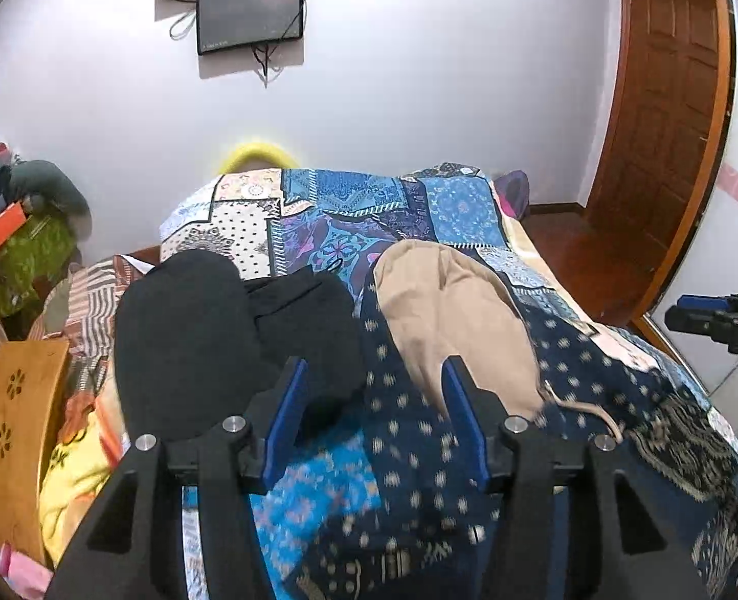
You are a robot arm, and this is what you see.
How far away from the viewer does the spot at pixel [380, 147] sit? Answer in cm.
129.0 cm
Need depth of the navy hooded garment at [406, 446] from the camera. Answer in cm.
23.0 cm
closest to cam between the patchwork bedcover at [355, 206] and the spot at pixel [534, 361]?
The spot at pixel [534, 361]
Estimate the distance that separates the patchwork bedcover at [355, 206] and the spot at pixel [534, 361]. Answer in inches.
17.4 in
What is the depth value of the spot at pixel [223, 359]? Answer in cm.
24.4 cm
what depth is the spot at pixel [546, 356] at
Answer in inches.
10.7 in
